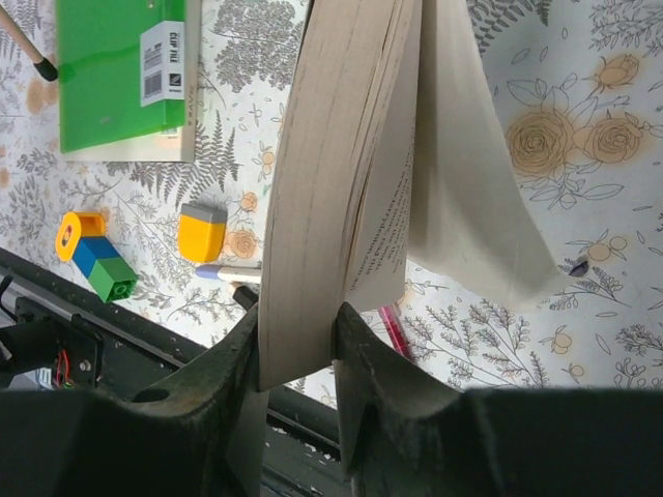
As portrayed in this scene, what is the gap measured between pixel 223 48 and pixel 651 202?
35.9cm

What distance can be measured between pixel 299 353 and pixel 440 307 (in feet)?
0.742

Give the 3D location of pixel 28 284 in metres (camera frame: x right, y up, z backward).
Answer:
(-0.435, -0.051, -0.613)

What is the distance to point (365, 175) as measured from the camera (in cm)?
11.9

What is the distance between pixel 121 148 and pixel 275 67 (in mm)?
204

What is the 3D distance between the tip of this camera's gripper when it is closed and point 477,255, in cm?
9.2

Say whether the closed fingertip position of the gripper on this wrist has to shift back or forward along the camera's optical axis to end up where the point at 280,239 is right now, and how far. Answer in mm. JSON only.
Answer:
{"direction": "back", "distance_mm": 38}

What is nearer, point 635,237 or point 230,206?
point 635,237

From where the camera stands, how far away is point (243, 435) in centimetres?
8.3

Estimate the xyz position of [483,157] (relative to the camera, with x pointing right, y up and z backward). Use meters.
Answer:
(0.058, 0.035, -0.177)

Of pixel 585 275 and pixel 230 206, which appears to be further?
pixel 230 206

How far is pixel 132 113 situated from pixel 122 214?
4.76 inches

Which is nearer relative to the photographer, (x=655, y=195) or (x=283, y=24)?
(x=655, y=195)

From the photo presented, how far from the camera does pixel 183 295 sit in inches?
18.05

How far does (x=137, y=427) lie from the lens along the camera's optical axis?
40 millimetres

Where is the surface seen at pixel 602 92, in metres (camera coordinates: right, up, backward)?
(0.161, 0.093, -0.276)

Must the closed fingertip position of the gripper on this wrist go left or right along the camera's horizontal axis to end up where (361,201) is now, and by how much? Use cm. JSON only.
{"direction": "right", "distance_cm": 1.8}

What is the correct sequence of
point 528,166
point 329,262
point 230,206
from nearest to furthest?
point 329,262 → point 528,166 → point 230,206

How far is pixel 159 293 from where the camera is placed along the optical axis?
18.80 inches

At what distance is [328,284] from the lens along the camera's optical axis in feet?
0.401

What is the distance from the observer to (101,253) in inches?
19.26

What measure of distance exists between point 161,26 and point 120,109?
0.101 metres

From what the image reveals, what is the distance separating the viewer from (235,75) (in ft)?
1.340

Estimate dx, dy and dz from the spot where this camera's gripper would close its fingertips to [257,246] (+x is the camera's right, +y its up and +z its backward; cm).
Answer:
(-5.8, 2.1, -25.9)

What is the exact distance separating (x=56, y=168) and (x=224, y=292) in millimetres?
320

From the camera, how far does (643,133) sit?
268 mm

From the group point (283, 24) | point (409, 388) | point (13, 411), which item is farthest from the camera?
point (283, 24)
